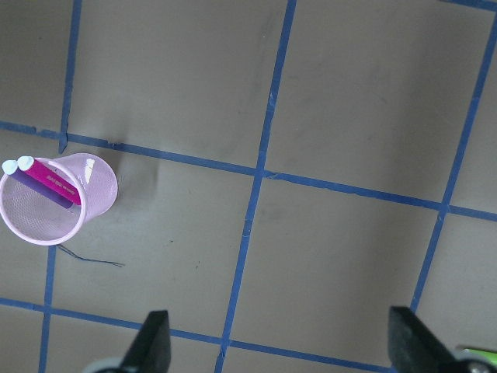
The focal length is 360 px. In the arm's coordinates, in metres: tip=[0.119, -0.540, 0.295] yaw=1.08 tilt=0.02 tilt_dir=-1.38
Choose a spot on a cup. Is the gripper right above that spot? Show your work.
Cup: at (97, 186)
Spot straight below the gripper: (263, 202)
Gap right in the image ~ -0.186 m
Gap up in the image ~ 0.031 m
Image right, in the arm's axes = (cos(yaw), sin(yaw)) = (cos(1.08), sin(1.08)) = (0.471, 0.882)
Image up, in the arm's axes = (-sin(yaw), cos(yaw)) = (-0.882, 0.471)
Move = gap right * image right + gap up * image up = -0.186 * (0.471, 0.882) + 0.031 * (-0.882, 0.471) = (-0.115, -0.149) m
New position = tip + move = (0.119, -0.540) + (-0.115, -0.149) = (0.004, -0.689) m
Distance to move = sqrt((-0.115)**2 + (-0.149)**2) = 0.188 m
Lined up (within 0.02 m)? 0.188 >= 0.02, so no
